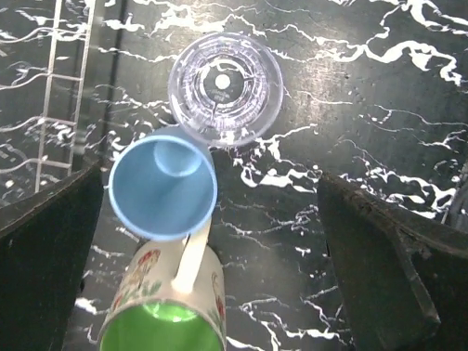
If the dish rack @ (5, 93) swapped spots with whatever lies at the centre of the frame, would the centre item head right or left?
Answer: Left.
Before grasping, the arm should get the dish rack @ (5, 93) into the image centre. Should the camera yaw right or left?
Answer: Left.
